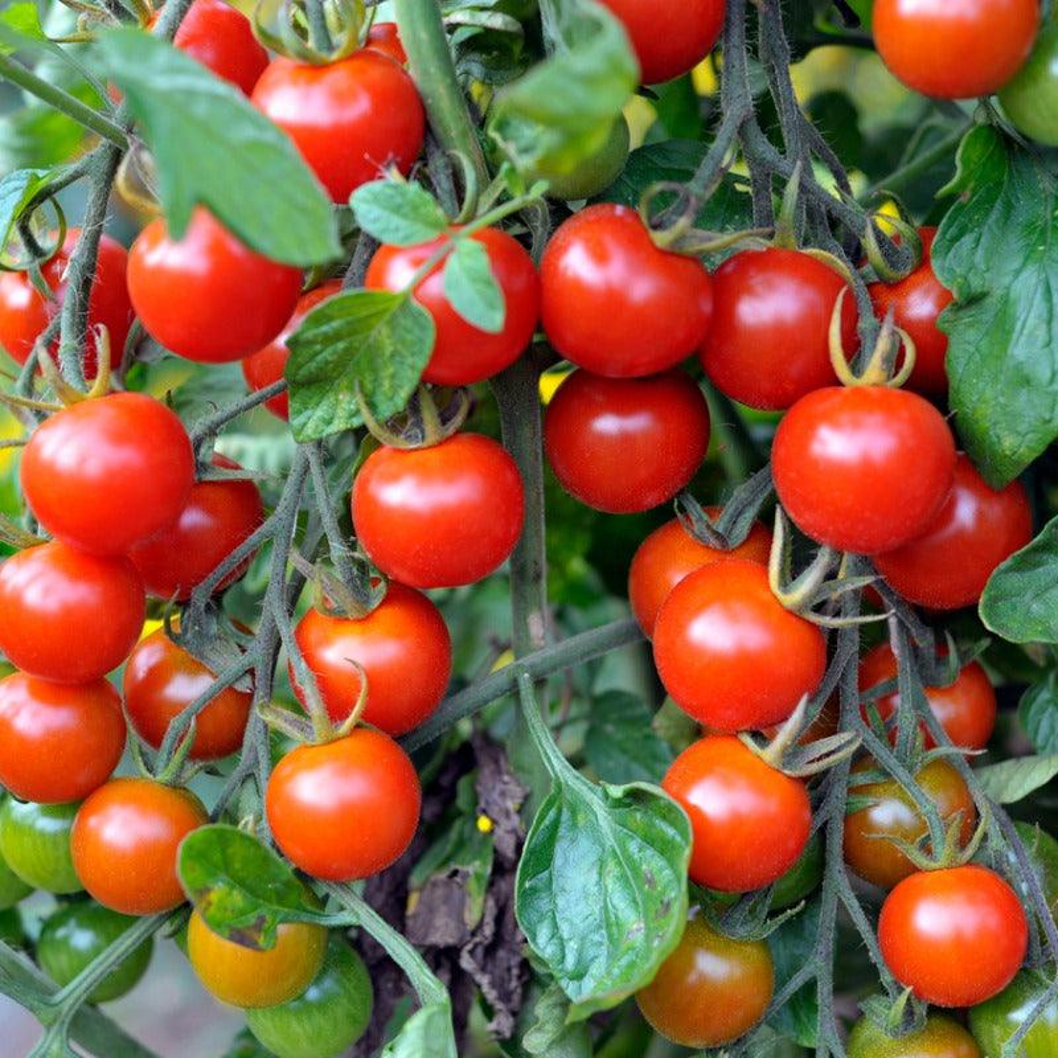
<question>Do you know how wide the cherry tomato located at [862, 466] is?</question>
<answer>3.0 cm</answer>
<question>Could you tell me whether the green unripe tomato located at [87, 943] would fit into a gap 6 cm wide? True or false?</question>
<answer>true</answer>
<question>How wide is the blotchy green-red tomato located at [709, 988] where the fingers would close on it?</question>
<answer>2.5 cm</answer>
<question>Tell me the width of the green leaf located at [603, 888] in the real world.</question>
<answer>2.9 cm</answer>
